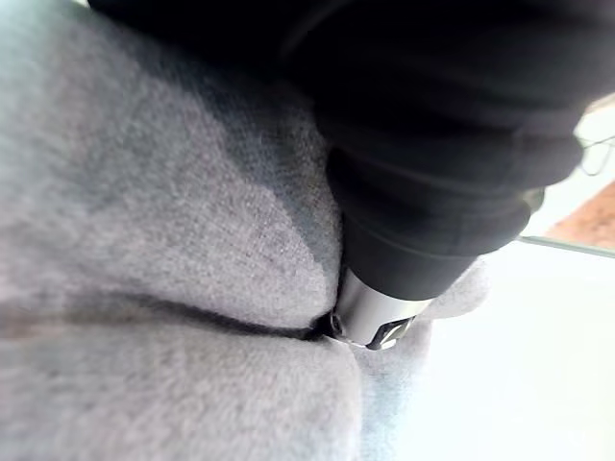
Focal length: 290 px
Camera distance of the grey cloth at (145, 240)? Tell me briefly. -> The grey cloth at (145, 240) sits about 0.05 metres away.
Tell me the distance from the camera to the point at (358, 159). Tell me briefly. -> Estimated at 0.06 metres.
From where this photo was taken, how far away is the point at (59, 38)? Tell me briefly. -> 0.04 metres, roughly.
